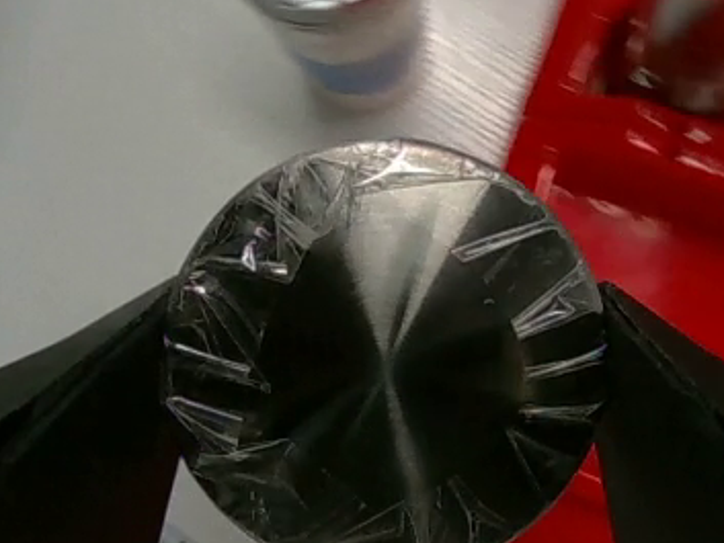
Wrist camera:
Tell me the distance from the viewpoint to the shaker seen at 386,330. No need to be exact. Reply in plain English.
The depth of the shaker seen at 386,330 is 11cm.
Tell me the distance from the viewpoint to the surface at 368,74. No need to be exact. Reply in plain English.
The depth of the surface at 368,74 is 30cm.
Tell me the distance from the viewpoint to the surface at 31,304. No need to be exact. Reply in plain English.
The depth of the surface at 31,304 is 39cm.
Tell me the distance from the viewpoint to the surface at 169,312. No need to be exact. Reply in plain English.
The depth of the surface at 169,312 is 13cm.
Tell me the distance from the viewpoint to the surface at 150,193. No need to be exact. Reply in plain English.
The depth of the surface at 150,193 is 38cm.
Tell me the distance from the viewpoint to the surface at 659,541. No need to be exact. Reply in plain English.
The depth of the surface at 659,541 is 10cm.
